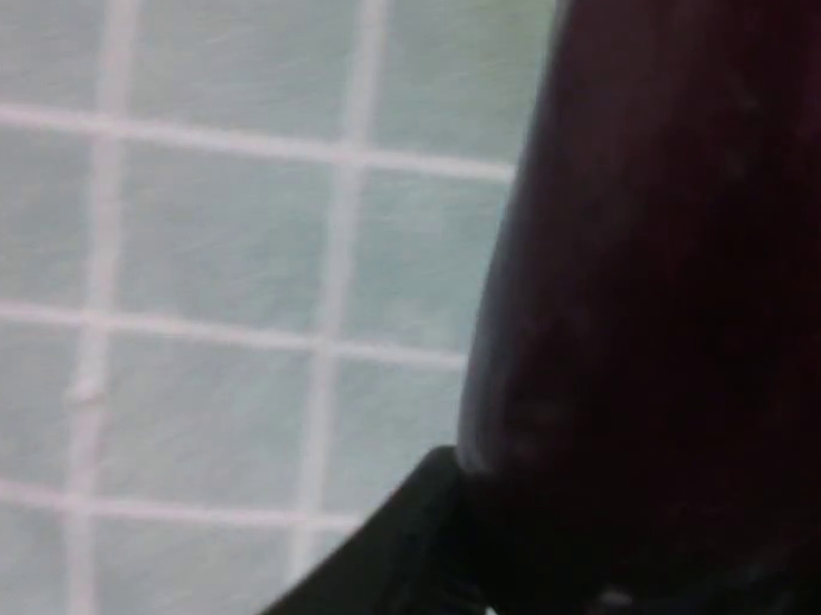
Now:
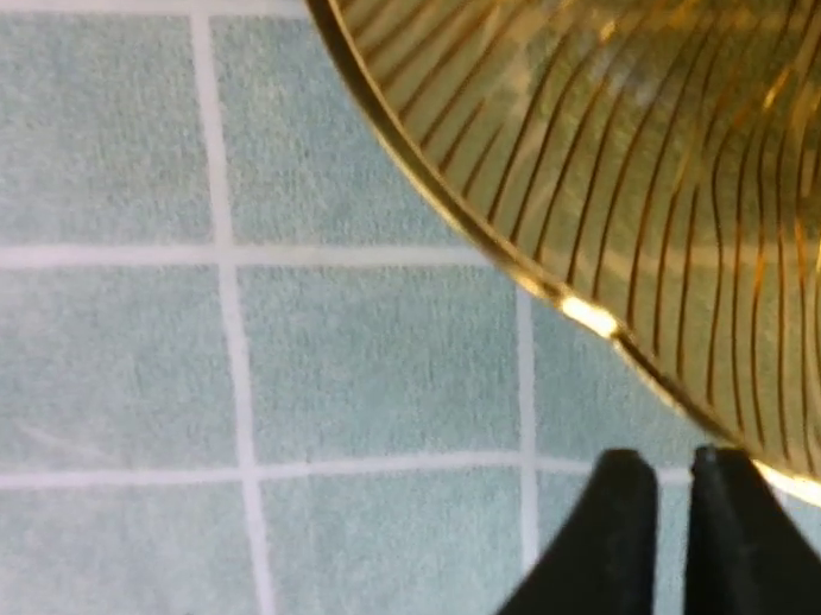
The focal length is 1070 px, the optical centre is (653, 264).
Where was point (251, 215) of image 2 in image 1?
hidden
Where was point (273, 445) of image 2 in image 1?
hidden
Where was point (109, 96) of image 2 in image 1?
hidden
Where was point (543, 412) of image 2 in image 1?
hidden
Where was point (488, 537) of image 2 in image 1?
hidden
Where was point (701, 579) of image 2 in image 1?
on the gripper
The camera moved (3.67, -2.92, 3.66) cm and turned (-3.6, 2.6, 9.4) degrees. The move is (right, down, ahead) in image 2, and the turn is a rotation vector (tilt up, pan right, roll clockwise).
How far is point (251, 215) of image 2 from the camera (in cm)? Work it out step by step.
Match in image 1: hidden, so can't triangulate
Estimated depth ≈ 16.8 cm
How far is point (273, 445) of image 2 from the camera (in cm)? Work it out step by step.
Match in image 1: hidden, so can't triangulate
Estimated depth ≈ 18.2 cm
